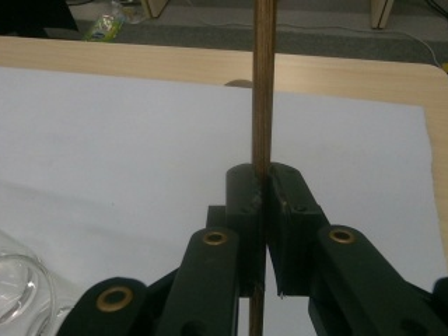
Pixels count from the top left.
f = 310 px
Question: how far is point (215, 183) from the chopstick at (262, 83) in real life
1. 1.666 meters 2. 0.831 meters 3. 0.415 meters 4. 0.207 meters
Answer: 4. 0.207 meters

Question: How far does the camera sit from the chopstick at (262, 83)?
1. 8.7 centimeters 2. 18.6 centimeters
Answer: 1. 8.7 centimeters

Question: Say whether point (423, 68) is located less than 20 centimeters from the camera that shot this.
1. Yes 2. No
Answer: 2. No

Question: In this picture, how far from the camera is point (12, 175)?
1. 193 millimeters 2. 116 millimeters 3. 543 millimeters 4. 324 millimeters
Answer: 4. 324 millimeters

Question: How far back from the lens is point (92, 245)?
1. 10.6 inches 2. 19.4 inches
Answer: 1. 10.6 inches

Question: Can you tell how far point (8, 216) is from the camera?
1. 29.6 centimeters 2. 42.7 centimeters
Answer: 1. 29.6 centimeters

